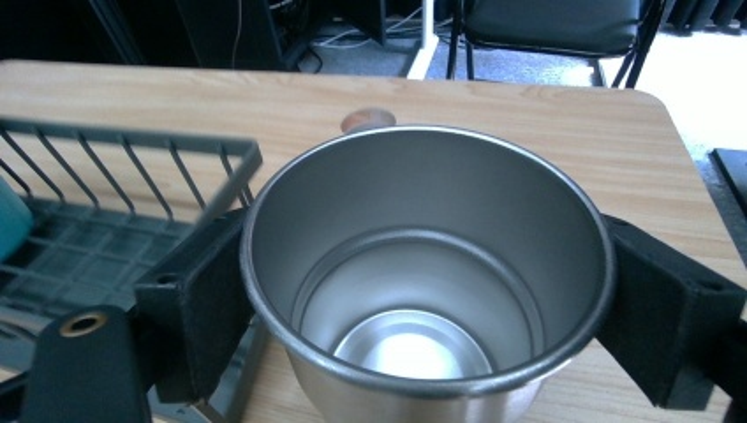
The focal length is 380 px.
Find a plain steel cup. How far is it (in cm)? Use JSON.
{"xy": [428, 258], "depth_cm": 12.9}
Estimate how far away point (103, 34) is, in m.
1.28
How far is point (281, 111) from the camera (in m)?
0.37
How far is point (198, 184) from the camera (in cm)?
30.6
